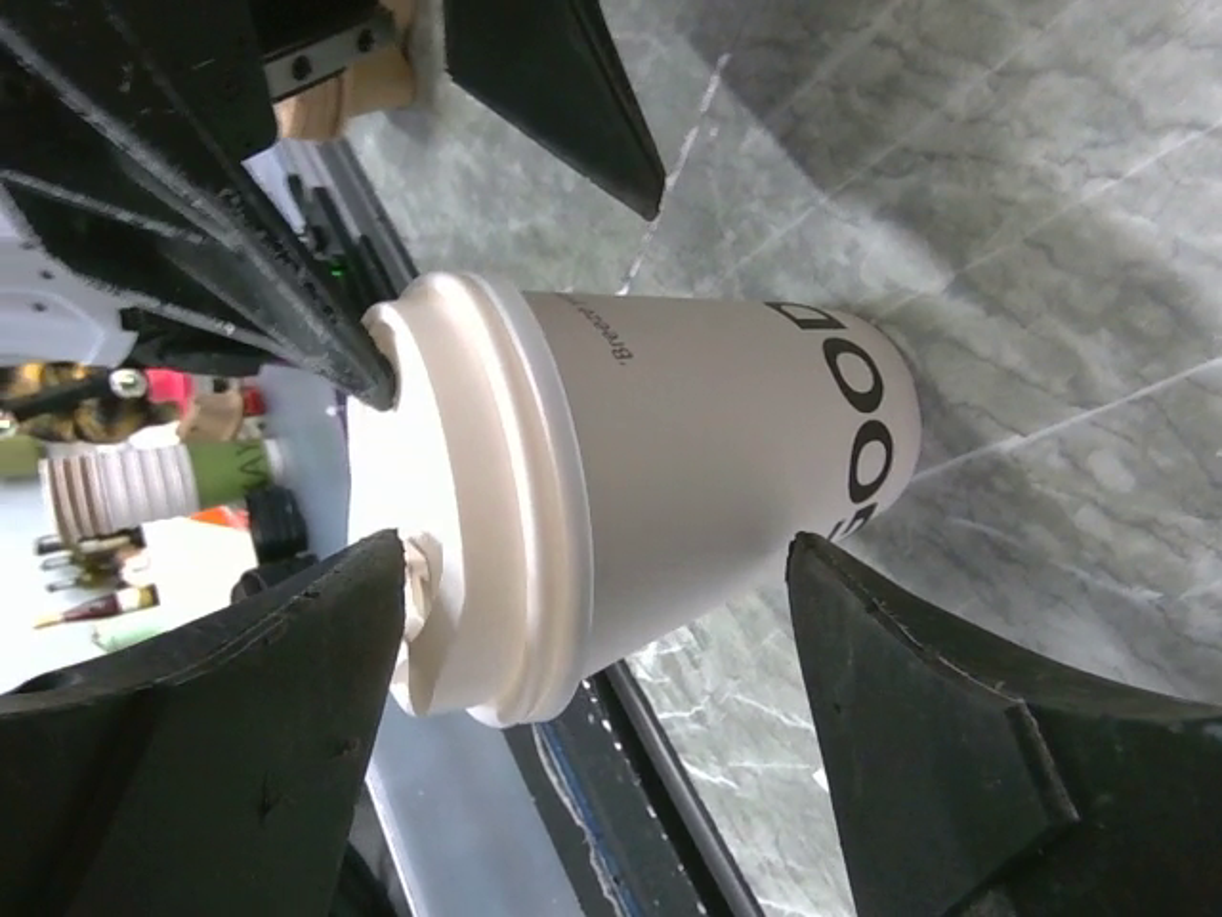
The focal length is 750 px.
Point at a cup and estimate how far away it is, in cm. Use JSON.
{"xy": [600, 467], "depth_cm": 11.8}
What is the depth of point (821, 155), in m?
0.196
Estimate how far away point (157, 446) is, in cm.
82.1
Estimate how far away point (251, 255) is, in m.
0.129
